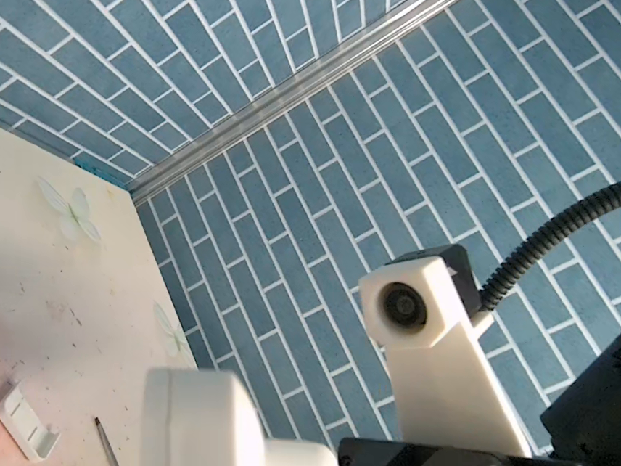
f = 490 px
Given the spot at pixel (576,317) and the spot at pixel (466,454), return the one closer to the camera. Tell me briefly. Should be the spot at pixel (466,454).
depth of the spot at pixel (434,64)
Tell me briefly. I'd say 81.9 cm.
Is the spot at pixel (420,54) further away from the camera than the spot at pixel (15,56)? yes
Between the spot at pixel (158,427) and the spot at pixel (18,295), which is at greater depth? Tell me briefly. The spot at pixel (18,295) lies farther out.
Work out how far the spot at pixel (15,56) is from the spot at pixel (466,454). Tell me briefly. 53.2 cm or so.
